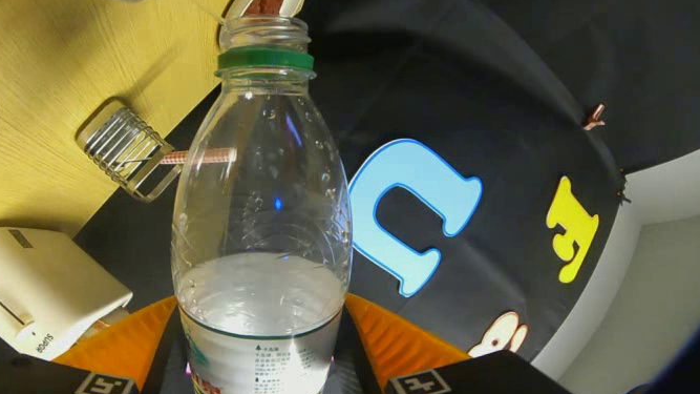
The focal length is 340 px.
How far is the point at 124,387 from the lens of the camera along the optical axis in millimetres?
62

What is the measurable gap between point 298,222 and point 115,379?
7.5 centimetres

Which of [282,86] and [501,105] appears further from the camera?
[501,105]

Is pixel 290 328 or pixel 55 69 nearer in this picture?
pixel 290 328

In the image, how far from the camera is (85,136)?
259 millimetres

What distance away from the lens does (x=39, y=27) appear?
12.9 centimetres

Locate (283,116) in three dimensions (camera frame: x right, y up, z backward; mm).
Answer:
(-19, 27, -96)

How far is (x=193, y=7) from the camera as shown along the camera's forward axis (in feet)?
0.973

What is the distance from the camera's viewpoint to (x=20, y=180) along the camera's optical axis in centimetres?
20.7

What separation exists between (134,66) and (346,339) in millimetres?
339

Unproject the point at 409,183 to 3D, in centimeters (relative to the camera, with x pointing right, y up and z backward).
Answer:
(12.8, 3.0, -72.4)

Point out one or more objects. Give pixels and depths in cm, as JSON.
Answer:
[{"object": "toaster", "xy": [37, 289], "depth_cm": 20.7}, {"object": "bottle", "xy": [260, 223], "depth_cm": 9.5}]

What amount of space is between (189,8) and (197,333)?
0.367m

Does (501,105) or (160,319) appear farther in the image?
(501,105)

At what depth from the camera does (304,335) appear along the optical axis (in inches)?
4.12

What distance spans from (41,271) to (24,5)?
0.275m

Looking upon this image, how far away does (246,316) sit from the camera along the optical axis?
0.097 m

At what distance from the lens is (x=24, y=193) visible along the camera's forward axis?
0.226 metres
